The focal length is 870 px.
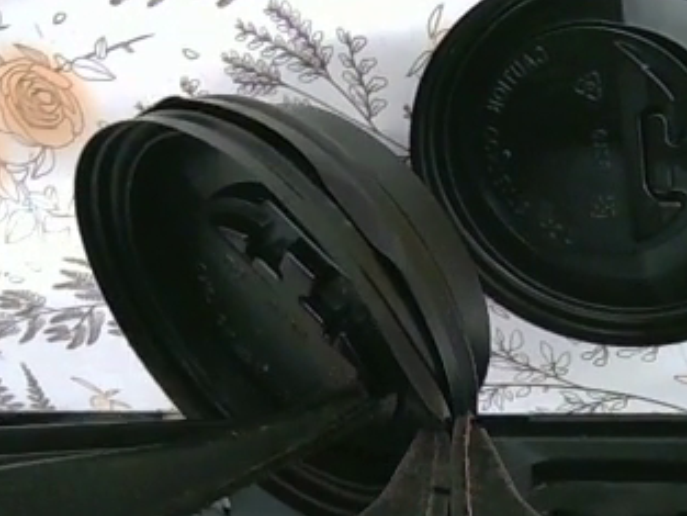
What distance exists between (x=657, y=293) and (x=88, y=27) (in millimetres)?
160

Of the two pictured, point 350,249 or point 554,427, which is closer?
point 350,249

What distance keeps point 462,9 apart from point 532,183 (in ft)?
0.143

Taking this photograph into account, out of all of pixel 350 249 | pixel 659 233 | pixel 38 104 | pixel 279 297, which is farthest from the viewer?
pixel 38 104

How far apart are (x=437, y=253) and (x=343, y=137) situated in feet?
0.090

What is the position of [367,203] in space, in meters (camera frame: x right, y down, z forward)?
(0.005, -0.009, 0.150)

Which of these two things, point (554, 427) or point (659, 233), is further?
point (554, 427)

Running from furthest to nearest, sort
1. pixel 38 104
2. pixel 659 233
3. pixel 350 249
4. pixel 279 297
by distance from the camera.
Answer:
pixel 38 104
pixel 659 233
pixel 279 297
pixel 350 249

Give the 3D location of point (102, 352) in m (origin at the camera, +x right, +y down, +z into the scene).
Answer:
(-0.081, 0.033, 0.305)

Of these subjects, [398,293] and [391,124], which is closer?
[398,293]

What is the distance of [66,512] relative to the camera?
0.408 feet

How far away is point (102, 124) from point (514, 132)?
0.117 metres

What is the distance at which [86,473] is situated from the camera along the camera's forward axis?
0.422ft

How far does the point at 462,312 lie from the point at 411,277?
0.053ft

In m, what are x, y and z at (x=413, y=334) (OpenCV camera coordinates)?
(0.012, 0.013, 0.148)

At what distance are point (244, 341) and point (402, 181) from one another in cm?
4.8

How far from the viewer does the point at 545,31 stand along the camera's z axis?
0.625 ft

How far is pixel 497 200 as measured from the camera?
215 mm

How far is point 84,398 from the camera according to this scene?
0.323 m

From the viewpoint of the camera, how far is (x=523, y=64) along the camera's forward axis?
196 mm

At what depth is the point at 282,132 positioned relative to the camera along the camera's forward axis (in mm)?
153

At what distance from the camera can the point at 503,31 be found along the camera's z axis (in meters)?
0.194

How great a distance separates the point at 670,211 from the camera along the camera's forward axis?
200mm
